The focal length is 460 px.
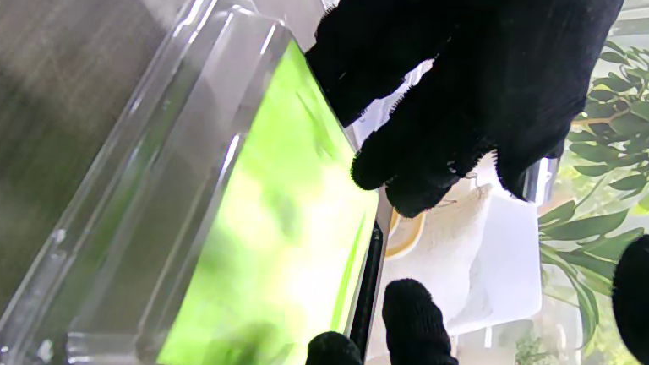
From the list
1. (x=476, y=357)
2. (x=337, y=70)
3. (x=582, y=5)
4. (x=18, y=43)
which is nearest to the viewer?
(x=582, y=5)

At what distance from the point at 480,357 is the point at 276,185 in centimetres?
46.8

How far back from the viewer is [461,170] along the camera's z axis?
0.186 m

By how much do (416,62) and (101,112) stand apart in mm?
122

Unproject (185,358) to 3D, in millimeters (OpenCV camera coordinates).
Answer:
(-35, 45, 117)

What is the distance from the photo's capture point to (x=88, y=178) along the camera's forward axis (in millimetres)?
165

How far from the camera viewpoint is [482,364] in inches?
20.40

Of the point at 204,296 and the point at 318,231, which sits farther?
the point at 318,231

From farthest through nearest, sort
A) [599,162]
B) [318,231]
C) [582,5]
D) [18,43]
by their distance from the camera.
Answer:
1. [599,162]
2. [318,231]
3. [18,43]
4. [582,5]

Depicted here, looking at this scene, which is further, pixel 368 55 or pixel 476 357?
pixel 476 357

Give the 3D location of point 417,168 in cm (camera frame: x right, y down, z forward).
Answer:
(3.8, -0.6, 18.7)

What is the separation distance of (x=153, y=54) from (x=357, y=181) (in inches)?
3.88

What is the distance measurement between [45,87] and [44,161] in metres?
0.023

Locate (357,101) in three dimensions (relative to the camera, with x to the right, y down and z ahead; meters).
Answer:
(0.016, -0.037, 0.214)

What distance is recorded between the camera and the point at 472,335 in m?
0.539

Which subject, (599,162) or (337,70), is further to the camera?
(599,162)

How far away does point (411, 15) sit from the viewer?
174 millimetres

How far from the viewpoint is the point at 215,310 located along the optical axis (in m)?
0.125

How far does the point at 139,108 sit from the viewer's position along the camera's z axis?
185 mm

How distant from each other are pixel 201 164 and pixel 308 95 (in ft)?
0.192

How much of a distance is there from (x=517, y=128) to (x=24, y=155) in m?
0.149

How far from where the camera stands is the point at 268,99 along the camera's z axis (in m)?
0.144

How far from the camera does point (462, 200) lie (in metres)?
0.637
